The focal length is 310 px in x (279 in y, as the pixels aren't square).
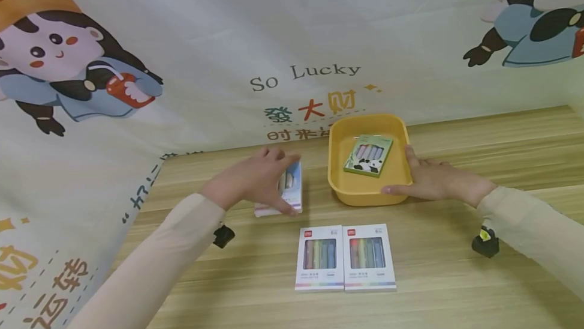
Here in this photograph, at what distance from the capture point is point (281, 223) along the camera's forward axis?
0.628 metres

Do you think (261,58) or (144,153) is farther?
(144,153)

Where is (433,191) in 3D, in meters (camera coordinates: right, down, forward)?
(0.219, 0.047, 0.467)

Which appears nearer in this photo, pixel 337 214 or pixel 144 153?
pixel 337 214

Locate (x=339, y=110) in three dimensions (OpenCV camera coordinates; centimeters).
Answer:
(10.6, -13.5, 67.7)

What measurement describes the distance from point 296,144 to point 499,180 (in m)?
0.448

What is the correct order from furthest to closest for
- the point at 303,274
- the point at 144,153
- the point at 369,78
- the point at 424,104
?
the point at 144,153
the point at 424,104
the point at 369,78
the point at 303,274

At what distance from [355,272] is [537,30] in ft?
1.711

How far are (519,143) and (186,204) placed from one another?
63.9 centimetres

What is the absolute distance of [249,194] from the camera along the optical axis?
45.5 centimetres

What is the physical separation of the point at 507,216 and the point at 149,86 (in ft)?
2.143

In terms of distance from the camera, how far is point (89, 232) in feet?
2.055

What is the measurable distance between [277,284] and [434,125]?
1.717 feet

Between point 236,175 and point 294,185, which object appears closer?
point 236,175

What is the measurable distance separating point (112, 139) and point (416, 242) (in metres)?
0.658

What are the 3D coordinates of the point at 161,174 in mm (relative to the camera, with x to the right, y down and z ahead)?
(-326, 25, 814)

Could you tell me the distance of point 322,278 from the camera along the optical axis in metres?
0.509

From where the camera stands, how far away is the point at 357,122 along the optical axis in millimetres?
675

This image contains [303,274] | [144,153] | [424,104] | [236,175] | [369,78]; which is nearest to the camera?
[236,175]

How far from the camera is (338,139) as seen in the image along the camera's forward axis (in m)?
0.686

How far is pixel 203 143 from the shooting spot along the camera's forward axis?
80.0 cm

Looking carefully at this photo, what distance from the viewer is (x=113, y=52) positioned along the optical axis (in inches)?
21.92

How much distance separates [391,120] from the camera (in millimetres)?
659
